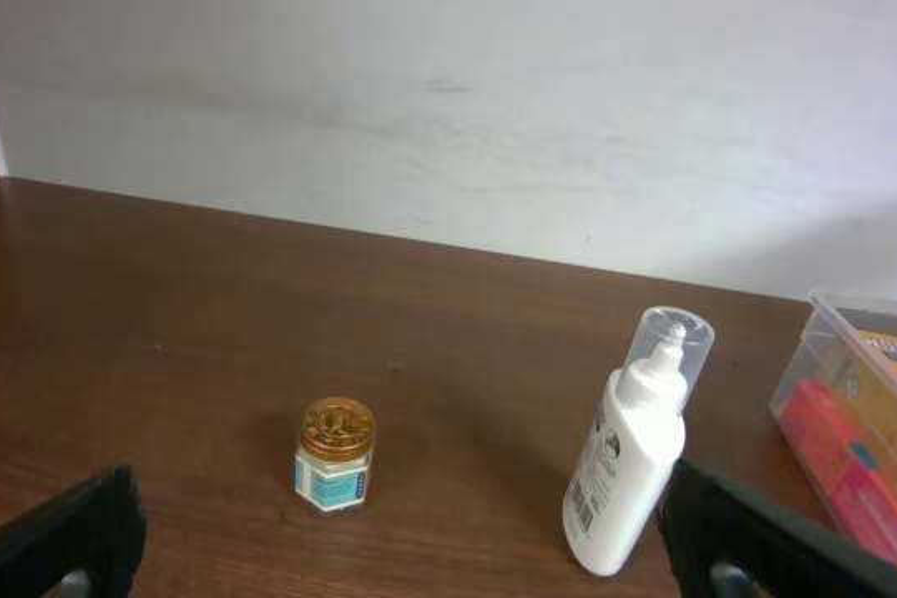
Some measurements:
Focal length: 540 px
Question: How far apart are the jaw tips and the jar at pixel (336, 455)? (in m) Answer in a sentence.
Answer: The gap from the gripper tips to the jar at pixel (336, 455) is around 0.182 m.

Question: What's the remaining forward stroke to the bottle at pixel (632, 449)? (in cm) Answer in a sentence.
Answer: The along-axis distance from the fingertips to the bottle at pixel (632, 449) works out to 11.0 cm.

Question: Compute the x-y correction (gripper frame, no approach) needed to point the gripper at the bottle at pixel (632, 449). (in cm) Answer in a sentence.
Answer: The alignment correction needed for the bottle at pixel (632, 449) in gripper coordinates is 9.7 cm right and 8.8 cm down.

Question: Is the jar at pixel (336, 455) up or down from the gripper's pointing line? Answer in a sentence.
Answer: In the end effector's frame, the vertical direction toward the jar at pixel (336, 455) is down.

